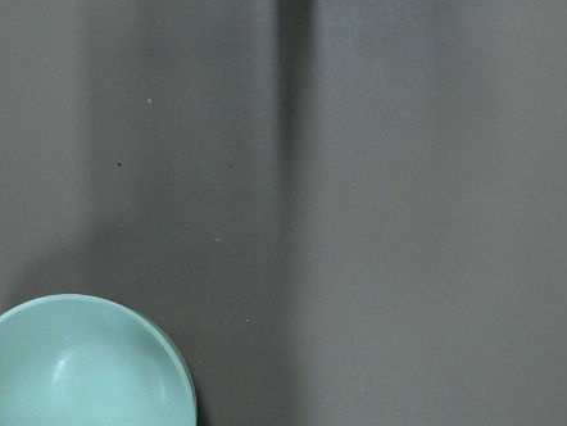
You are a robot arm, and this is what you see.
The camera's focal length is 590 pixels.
Operator: Give me the range from the camera to the spot at pixel (x=443, y=218). (in centimetres) Answer in JSON.
Robot: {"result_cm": 35.6}
Operator: Give me the range from the camera to the spot at pixel (x=389, y=68). (in centimetres) Answer in JSON.
Robot: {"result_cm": 36.4}
Operator: Give me the range from the camera to the spot at pixel (x=300, y=122). (in centimetres) Answer in JSON.
Robot: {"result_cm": 36.8}
Operator: Give me the range from the camera to the spot at pixel (x=311, y=284). (in centimetres) Answer in JSON.
Robot: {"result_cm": 36.3}
Operator: Give me the range from the camera to the spot at pixel (x=304, y=7). (in centimetres) Answer in JSON.
Robot: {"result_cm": 37.1}
Operator: Give me the range from the camera to the spot at pixel (x=476, y=149). (in centimetres) Answer in JSON.
Robot: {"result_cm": 35.6}
Operator: Tell me the distance from the viewpoint to the spot at pixel (x=171, y=365). (in centimetres) Answer in JSON.
Robot: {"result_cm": 35.1}
